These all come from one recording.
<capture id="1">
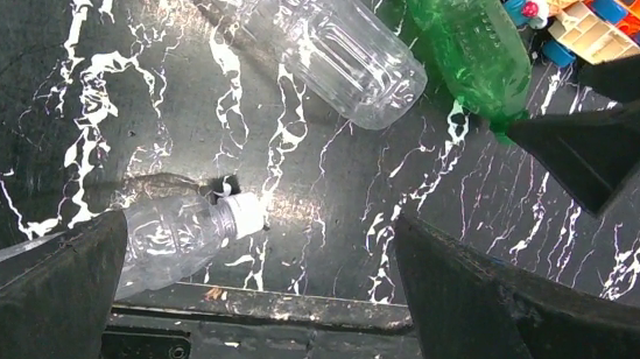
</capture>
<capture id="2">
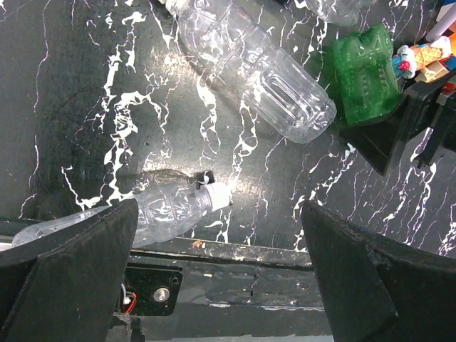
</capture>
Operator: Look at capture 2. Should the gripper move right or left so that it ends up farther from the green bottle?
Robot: left
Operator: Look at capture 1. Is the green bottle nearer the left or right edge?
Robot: right
